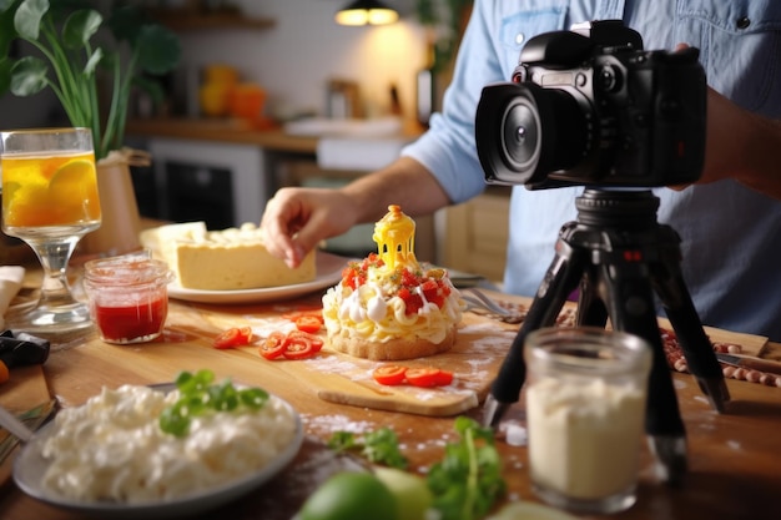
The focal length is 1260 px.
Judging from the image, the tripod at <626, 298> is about 23cm long.
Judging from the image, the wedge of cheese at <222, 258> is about 19cm long.
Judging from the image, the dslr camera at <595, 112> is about 17cm long.
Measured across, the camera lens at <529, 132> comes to 8cm.
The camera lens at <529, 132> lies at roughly 92cm from the camera.
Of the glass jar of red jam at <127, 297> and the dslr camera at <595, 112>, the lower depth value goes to the dslr camera.
